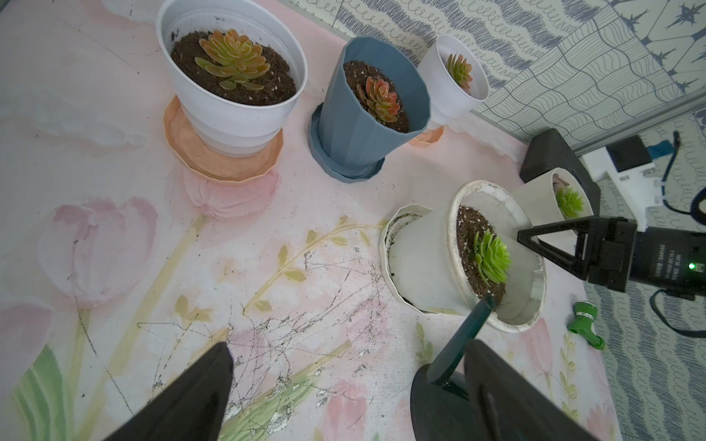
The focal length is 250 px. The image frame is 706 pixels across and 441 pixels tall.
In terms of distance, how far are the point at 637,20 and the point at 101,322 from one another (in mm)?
899

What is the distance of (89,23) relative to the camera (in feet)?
0.950

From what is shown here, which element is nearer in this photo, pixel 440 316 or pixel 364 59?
pixel 364 59

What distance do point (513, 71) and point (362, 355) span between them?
2.104 feet

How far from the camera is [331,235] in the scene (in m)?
0.354

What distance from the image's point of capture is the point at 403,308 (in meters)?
0.374

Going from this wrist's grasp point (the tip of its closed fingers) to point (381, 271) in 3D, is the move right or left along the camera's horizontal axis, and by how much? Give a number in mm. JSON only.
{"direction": "right", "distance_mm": 51}

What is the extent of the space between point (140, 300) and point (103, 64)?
25.7cm

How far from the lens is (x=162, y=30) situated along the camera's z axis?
21.0 centimetres

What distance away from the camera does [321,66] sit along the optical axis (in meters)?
0.438

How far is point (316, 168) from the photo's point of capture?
37.3 centimetres

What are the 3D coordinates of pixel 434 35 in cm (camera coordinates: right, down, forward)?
(17.6, -34.4, 50.6)

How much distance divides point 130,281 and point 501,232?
1.466ft

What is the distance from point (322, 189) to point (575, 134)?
810 millimetres

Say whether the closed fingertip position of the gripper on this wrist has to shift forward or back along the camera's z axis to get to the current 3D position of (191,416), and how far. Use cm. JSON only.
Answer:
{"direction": "back", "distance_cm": 2.2}

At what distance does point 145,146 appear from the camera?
0.281m

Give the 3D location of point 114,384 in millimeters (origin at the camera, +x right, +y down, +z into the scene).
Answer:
(-207, 141, 219)

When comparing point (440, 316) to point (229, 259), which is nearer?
point (229, 259)

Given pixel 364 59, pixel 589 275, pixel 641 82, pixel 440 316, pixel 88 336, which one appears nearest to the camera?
pixel 88 336

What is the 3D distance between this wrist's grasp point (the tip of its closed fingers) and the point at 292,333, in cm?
22.6

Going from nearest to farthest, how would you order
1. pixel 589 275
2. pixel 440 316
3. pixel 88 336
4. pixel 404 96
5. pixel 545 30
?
pixel 88 336
pixel 589 275
pixel 404 96
pixel 440 316
pixel 545 30

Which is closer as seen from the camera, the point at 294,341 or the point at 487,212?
the point at 294,341

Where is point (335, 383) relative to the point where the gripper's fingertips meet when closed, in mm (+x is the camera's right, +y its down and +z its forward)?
(-16, 142, 206)

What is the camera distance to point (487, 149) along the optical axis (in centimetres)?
61.1

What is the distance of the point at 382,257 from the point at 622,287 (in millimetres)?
256

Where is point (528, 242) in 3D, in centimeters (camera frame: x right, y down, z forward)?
(23.3, 3.4, 31.9)

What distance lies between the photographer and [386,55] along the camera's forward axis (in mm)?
344
